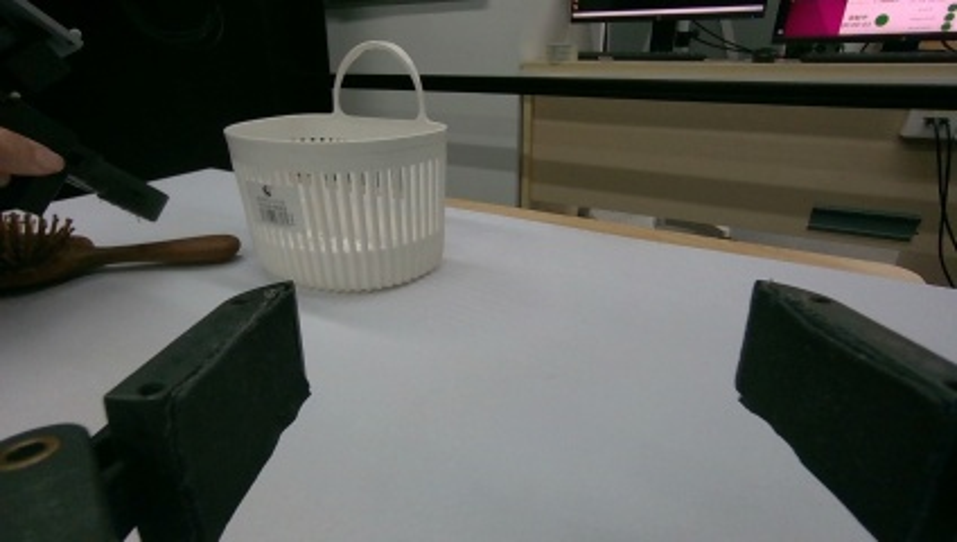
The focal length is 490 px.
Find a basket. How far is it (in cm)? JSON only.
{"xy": [339, 204], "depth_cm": 30.0}
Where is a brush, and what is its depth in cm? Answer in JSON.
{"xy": [125, 249], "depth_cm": 36.3}
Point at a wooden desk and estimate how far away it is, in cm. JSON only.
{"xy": [732, 136], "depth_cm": 125.6}
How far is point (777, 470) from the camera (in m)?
0.19
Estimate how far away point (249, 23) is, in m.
1.41
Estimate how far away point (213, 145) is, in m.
1.49
